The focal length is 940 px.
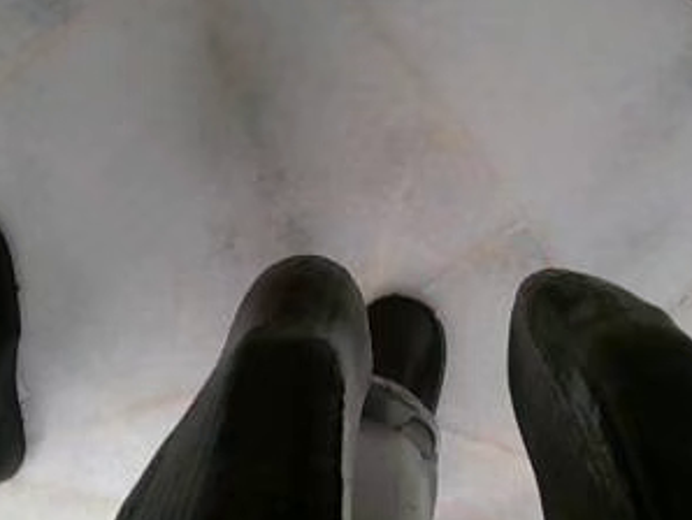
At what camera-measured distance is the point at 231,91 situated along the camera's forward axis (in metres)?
0.663

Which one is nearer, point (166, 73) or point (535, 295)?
point (535, 295)

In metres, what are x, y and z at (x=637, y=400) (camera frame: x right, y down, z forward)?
(0.022, 0.010, 0.070)

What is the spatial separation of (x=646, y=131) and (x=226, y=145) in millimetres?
289

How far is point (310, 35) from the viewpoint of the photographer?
0.656 m

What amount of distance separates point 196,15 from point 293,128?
110 mm

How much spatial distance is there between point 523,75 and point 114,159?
295 millimetres

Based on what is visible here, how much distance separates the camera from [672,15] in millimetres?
624

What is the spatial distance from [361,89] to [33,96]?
0.241 m

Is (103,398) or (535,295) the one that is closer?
(535,295)

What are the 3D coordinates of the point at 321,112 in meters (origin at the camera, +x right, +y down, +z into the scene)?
(-0.017, -0.103, 0.655)

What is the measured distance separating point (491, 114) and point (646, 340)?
0.577 meters

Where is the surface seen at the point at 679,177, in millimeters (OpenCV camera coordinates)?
(222, -55, 624)

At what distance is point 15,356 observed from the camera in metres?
0.674

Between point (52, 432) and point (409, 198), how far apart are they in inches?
12.08

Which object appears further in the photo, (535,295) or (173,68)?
(173,68)

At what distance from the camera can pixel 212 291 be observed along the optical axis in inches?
26.14

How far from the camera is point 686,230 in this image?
624mm

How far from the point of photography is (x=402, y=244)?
2.123 ft

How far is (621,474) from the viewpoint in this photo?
6.7 cm

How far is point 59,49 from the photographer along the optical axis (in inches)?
26.80
